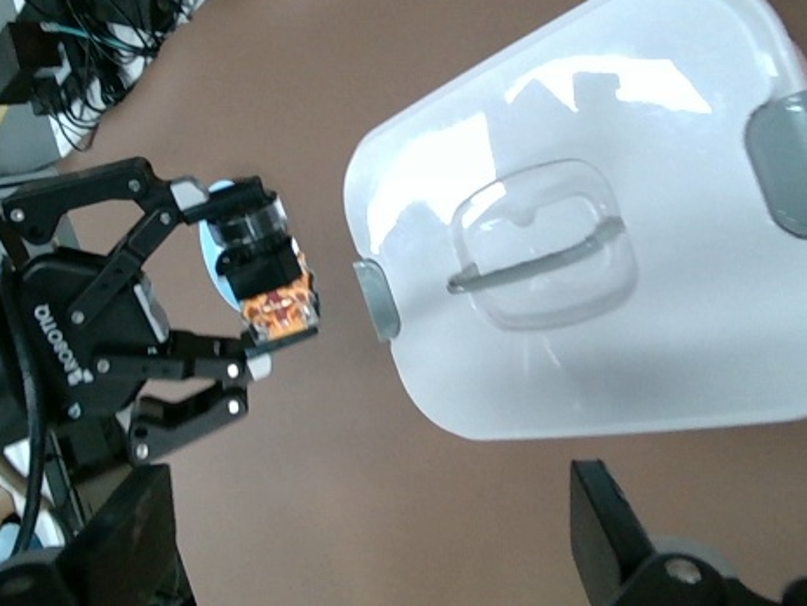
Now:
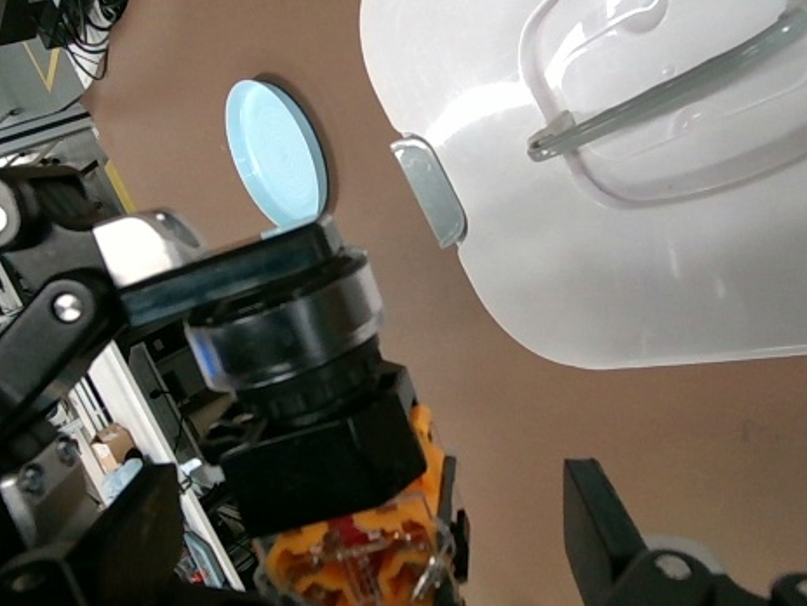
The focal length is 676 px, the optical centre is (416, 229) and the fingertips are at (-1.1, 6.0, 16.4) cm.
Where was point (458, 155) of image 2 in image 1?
[401, 280]
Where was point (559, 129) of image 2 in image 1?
[468, 275]
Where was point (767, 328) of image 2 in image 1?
[585, 414]
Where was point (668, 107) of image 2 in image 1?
[531, 273]
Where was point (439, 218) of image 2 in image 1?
[380, 320]
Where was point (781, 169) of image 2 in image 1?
[589, 319]
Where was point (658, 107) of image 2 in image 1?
[525, 272]
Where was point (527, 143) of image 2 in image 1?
[447, 280]
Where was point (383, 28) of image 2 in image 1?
[364, 188]
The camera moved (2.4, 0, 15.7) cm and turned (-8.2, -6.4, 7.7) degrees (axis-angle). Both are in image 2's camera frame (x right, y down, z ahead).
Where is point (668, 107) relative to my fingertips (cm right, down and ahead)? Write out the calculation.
In image 1: (531, 273)
Lens distortion: small
With the camera's turn undone = (531, 273) rotated by (8.2, 6.4, -7.7) degrees = (609, 155)
Disparity in x = 609 - 668 = -59 px
Pixels from centre = 609 - 416 = 193 px
Depth = (focal length × move right - pixels from centre × move ahead) / disparity = (676 × 2.4 - 193 × 15.7) / (-59) = (1622.4 - 3030.1) / (-59) = -1407.7 / (-59) = 23.9 cm
Right of the camera = (x - centre x) × depth / focal length = (668 - 416) × 23.9 / 676 = 8.9 cm
Down from the camera = (y - centre y) × depth / focal length = (107 - 229) × 23.9 / 676 = -4.3 cm
Offset = (right, down, depth) - fingertips = (8.9, -4.3, 23.9) - (-1.1, 6.0, 16.4) = (10.0, -10.3, 7.5) cm
If I closed now, would that point be between the fingertips? no
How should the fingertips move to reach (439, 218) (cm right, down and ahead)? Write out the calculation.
In image 1: (380, 320)
Lens distortion: small, but the shift is too small to rely on once the turn is undone
Estimated depth ≈ 35.8 cm
Right of the camera = (x - centre x) × depth / focal length = (439 - 416) × 35.8 / 676 = 1.2 cm
Down from the camera = (y - centre y) × depth / focal length = (218 - 229) × 35.8 / 676 = -0.6 cm
Offset = (right, down, depth) - fingertips = (1.2, -0.6, 35.8) - (-1.1, 6.0, 16.4) = (2.3, -6.6, 19.4) cm
If I closed now, would that point be between the fingertips? no
